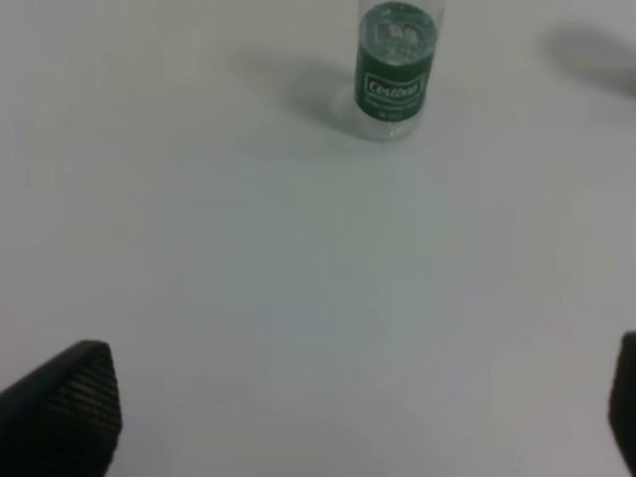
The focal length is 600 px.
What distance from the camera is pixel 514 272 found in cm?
40.4

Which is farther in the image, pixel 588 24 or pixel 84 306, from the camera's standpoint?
pixel 588 24

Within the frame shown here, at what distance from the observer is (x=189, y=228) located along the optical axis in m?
0.418

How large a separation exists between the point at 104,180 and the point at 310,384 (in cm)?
21.2

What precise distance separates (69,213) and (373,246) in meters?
0.212

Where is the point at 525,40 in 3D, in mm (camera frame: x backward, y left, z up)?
(-519, -172, 172)

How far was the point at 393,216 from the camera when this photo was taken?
16.78 inches

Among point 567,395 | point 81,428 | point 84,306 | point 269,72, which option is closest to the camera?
point 81,428

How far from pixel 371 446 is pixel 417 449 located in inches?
1.03

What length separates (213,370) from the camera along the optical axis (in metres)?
0.363

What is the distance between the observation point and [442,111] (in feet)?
1.558

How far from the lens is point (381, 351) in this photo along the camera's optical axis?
372mm

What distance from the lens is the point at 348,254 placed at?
1.343 ft

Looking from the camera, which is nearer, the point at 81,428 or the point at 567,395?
the point at 81,428

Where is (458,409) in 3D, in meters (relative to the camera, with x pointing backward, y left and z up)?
(-0.353, -0.079, -0.098)

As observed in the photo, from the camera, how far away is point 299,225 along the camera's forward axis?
421mm

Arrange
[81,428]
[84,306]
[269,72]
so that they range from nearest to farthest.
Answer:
[81,428] → [84,306] → [269,72]

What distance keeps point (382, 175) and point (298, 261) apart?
9.5 cm

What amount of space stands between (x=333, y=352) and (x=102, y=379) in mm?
272

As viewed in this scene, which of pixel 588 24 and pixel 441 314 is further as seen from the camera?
pixel 588 24

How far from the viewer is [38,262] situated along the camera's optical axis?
0.401 meters

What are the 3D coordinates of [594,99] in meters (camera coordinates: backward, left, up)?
(-0.483, -0.215, 0.113)

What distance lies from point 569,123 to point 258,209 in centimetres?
25.0
